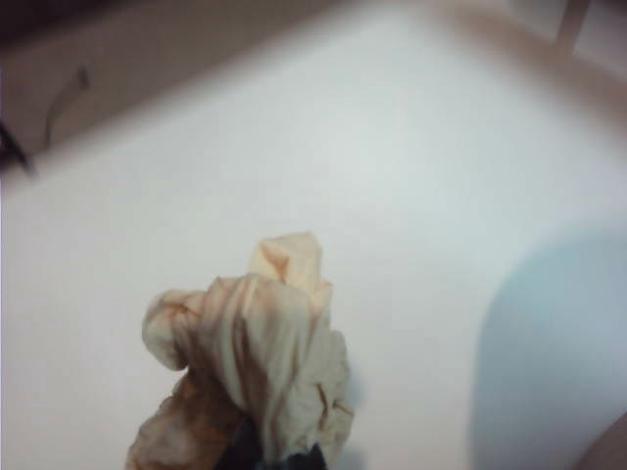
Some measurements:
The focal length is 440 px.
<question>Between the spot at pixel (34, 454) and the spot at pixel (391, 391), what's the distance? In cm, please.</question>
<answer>24.8</answer>
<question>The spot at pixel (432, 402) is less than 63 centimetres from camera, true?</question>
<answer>Yes.</answer>
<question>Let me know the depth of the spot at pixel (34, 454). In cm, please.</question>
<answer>30.2</answer>
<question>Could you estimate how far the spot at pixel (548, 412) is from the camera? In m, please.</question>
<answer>0.300</answer>
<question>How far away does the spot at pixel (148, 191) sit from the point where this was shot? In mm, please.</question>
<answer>435</answer>
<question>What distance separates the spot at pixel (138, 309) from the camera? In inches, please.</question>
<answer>14.2</answer>
